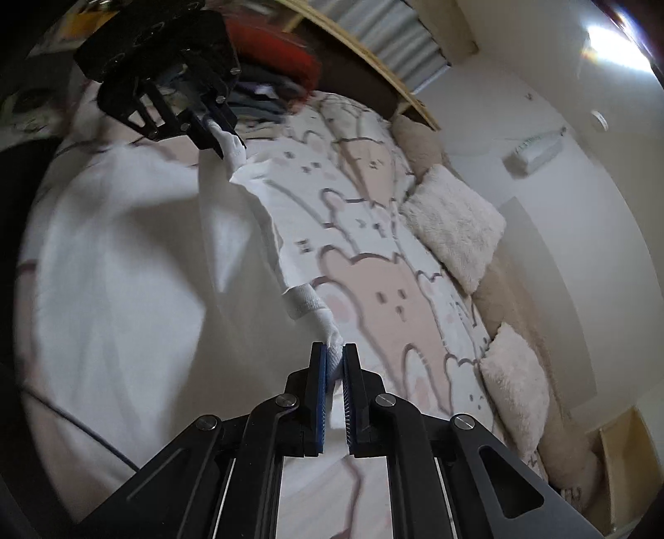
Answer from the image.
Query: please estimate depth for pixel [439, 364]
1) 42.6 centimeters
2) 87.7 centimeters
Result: 1)
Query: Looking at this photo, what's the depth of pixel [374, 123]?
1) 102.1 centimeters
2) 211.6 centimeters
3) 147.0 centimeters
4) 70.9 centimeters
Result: 4)
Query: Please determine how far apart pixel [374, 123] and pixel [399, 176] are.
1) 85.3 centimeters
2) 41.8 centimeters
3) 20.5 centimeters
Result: 3)
